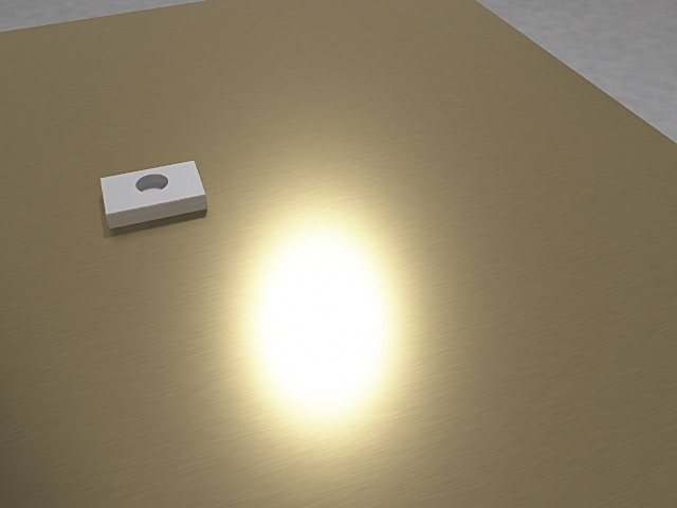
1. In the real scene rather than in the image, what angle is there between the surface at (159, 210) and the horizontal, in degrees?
89
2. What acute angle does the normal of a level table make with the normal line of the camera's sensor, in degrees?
49
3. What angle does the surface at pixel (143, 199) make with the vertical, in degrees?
90
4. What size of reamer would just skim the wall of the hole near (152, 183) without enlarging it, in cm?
2.3
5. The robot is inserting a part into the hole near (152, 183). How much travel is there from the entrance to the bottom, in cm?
0.8
